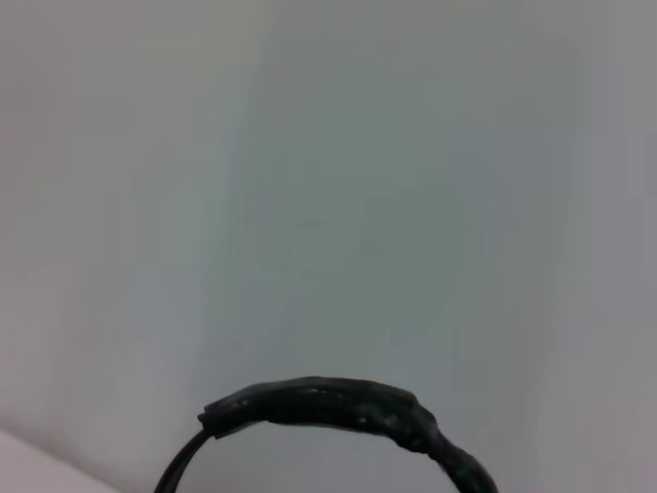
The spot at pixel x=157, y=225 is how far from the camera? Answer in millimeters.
551
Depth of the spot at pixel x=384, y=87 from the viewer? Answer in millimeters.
451
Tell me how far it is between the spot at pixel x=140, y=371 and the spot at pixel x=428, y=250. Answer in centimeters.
29.4
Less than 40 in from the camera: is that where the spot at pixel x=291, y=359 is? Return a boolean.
true
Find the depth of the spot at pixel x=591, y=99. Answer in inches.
15.4
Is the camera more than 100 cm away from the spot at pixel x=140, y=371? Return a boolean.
false
